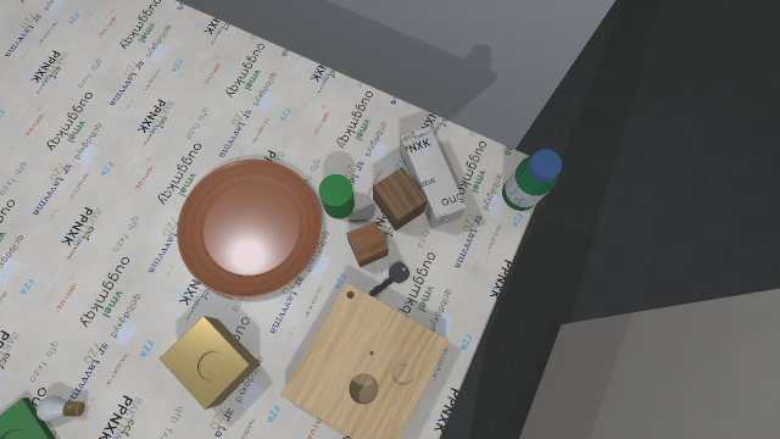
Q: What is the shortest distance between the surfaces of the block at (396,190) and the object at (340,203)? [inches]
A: 0.8 inches
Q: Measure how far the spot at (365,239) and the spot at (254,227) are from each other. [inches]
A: 5.1 inches
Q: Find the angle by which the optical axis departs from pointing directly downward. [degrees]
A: 15 deg
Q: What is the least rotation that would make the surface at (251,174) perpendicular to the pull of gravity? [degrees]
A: 17 deg
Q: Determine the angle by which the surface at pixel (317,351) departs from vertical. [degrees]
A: 90 deg
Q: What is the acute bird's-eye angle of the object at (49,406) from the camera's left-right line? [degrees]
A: 1 deg
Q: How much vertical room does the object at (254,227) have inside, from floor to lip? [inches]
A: 0.3 inches
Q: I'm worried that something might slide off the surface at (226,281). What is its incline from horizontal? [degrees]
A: 18 deg
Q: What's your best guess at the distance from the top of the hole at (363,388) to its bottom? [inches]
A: 0.8 inches
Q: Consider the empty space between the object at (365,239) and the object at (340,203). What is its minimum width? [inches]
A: 1.0 inches
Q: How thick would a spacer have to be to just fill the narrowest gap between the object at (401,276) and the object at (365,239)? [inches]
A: 0.5 inches
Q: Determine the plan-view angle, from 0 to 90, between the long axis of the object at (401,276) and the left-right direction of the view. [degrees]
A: 38 deg
